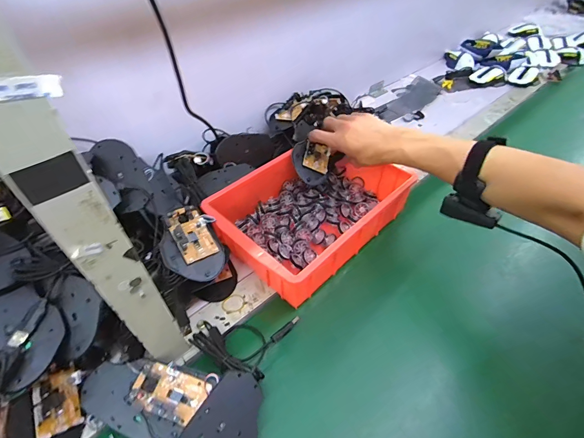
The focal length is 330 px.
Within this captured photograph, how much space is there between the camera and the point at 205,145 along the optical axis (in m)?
0.583

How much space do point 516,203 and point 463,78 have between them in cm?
71.9

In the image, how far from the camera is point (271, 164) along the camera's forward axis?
0.572 meters

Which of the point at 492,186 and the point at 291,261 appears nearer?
the point at 492,186

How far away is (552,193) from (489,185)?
61 mm

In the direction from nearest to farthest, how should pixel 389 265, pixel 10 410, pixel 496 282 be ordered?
pixel 10 410 → pixel 496 282 → pixel 389 265

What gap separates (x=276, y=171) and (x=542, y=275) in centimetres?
41.3

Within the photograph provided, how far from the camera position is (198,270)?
41.5cm

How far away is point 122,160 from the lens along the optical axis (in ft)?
1.406

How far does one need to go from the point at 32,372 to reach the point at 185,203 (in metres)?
0.252

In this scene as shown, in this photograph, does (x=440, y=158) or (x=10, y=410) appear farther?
(x=440, y=158)

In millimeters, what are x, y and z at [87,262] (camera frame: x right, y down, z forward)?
(-152, 32, 241)

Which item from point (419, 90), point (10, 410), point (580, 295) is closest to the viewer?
point (10, 410)

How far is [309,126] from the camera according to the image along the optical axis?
24.05 inches

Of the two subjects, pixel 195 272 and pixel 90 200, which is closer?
pixel 90 200

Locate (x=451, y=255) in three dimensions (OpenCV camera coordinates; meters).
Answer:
(0.245, 0.056, 0.500)

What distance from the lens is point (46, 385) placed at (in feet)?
1.080

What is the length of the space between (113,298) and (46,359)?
128 mm

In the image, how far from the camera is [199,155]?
1.744 feet

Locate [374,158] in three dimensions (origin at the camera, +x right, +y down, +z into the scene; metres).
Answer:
(0.122, -0.091, 0.487)

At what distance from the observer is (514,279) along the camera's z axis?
0.441 meters

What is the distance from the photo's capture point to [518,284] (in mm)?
436

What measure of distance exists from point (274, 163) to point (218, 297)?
0.250 meters
